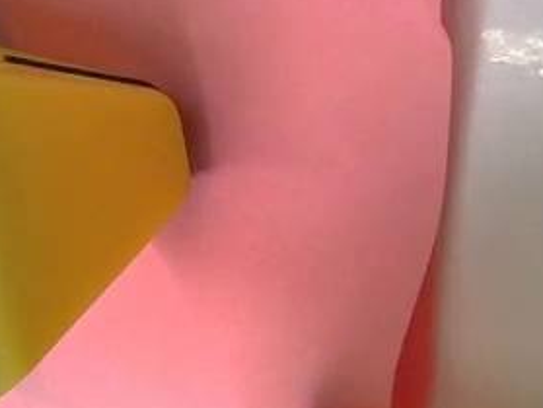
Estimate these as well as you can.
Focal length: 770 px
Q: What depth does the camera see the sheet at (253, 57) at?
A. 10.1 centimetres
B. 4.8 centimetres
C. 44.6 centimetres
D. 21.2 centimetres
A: A. 10.1 centimetres
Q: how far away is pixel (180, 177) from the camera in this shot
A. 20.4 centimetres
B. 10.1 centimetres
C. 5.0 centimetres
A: B. 10.1 centimetres
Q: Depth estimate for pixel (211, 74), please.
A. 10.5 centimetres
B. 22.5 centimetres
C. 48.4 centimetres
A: A. 10.5 centimetres
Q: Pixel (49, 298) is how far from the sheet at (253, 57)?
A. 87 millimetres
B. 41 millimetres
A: B. 41 millimetres
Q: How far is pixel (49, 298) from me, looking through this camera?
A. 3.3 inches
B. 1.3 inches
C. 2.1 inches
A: A. 3.3 inches
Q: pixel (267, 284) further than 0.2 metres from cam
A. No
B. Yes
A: A. No
